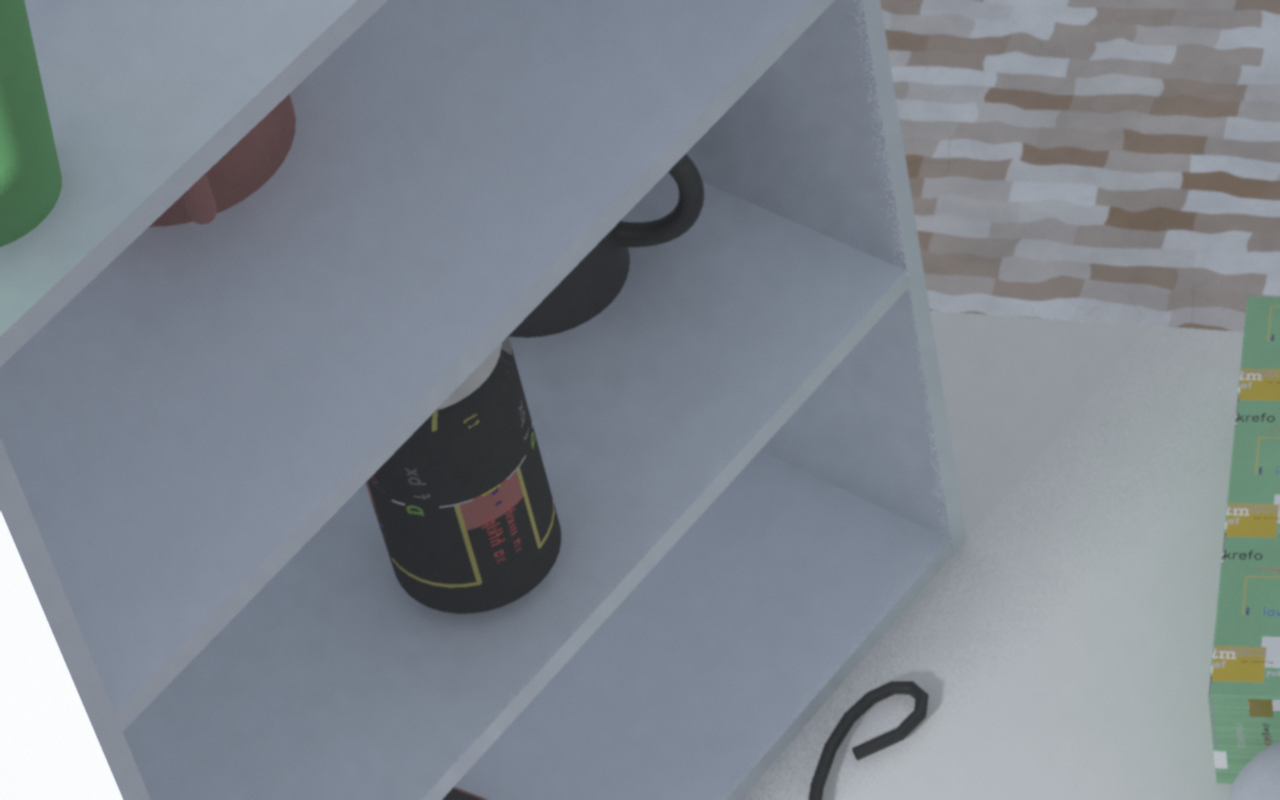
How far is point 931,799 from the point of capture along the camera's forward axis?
1642mm

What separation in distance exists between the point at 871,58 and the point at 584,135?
13.4 centimetres

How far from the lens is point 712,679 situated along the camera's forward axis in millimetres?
1689

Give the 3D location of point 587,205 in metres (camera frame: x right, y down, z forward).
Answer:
(-0.018, -0.067, 1.417)

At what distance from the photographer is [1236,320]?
3041mm

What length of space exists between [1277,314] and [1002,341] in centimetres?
14.1

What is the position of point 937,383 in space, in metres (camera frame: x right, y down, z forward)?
(0.120, -0.007, 1.655)

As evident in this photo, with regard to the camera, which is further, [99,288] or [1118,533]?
[1118,533]

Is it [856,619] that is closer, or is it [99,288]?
[99,288]

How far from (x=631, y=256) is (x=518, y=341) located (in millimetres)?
60

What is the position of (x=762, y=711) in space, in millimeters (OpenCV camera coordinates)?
(50, 127, 1673)

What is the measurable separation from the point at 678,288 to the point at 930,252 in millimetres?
1542

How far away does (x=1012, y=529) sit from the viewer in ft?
5.67

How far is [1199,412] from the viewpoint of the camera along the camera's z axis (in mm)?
1756

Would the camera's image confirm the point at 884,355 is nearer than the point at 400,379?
No

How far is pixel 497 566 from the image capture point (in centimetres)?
149.4

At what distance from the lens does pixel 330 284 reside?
55.57 inches

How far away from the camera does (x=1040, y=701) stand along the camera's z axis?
166.6 cm

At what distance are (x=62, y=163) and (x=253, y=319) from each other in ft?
0.61

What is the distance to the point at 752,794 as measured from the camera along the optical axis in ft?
5.44

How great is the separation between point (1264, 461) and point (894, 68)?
165.2 centimetres
